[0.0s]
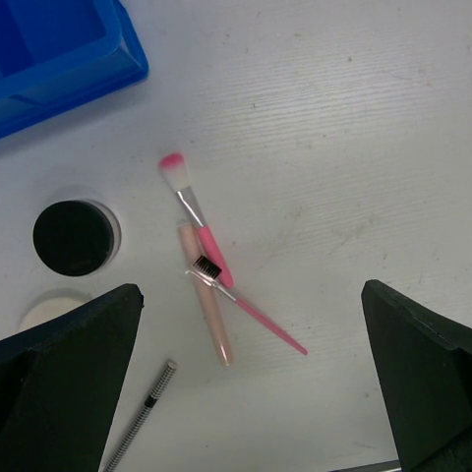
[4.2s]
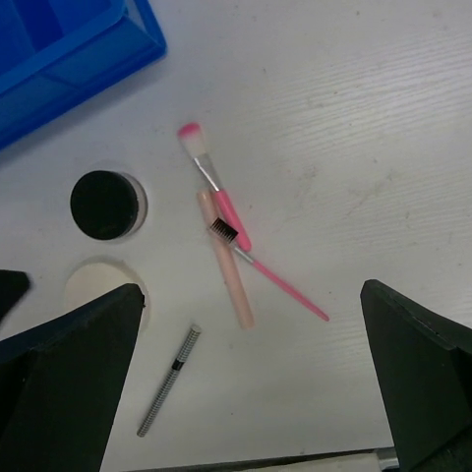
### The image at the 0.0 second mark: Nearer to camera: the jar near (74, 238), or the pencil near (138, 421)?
The jar.

